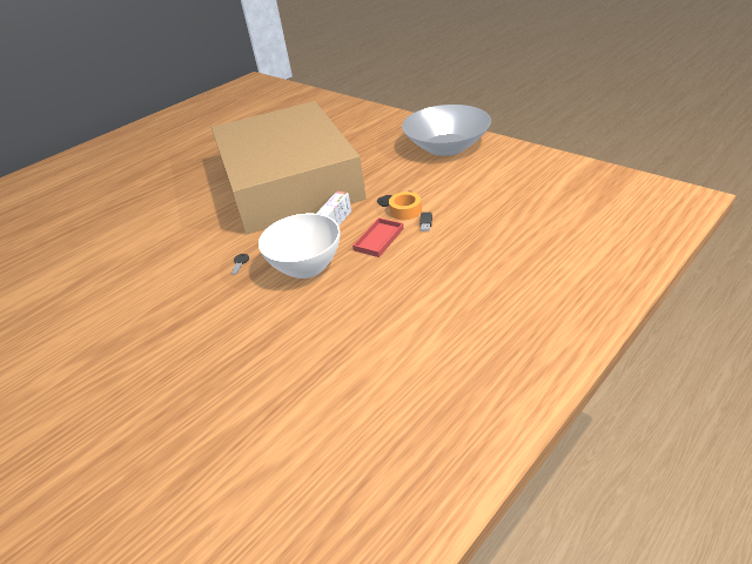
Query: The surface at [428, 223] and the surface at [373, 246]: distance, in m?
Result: 0.087
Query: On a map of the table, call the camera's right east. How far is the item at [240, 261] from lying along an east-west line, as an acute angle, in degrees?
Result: 90
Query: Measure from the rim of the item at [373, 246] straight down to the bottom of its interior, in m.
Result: 0.008
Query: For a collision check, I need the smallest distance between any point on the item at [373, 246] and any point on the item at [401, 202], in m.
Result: 0.018
